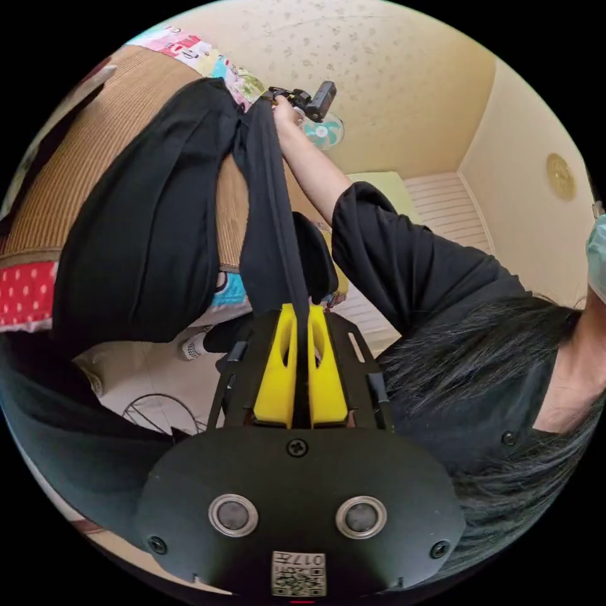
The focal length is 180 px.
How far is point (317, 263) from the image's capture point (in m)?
0.60
